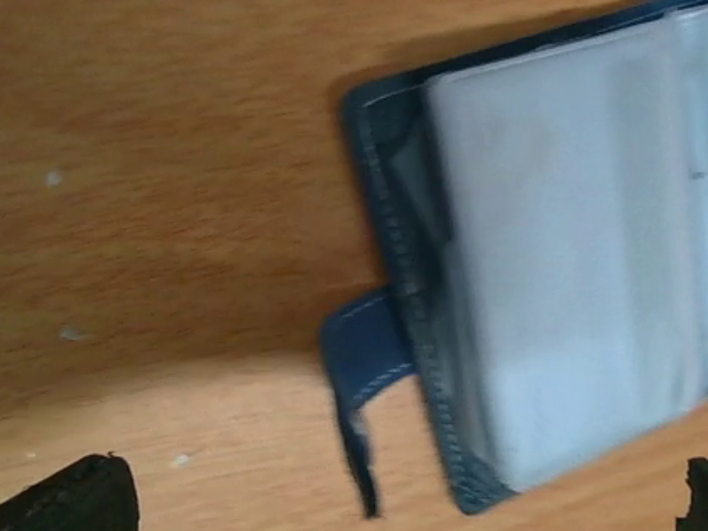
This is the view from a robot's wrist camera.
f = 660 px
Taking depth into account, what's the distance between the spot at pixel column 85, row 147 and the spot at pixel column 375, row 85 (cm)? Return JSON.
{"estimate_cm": 5.5}
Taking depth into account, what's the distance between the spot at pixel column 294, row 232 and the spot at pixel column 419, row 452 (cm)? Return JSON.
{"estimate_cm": 6.0}
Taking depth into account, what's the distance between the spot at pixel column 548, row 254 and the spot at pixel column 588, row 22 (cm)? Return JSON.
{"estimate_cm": 5.1}
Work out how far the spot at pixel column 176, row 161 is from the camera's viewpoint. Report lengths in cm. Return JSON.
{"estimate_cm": 12.5}
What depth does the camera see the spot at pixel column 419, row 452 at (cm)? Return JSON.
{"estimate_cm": 15.3}
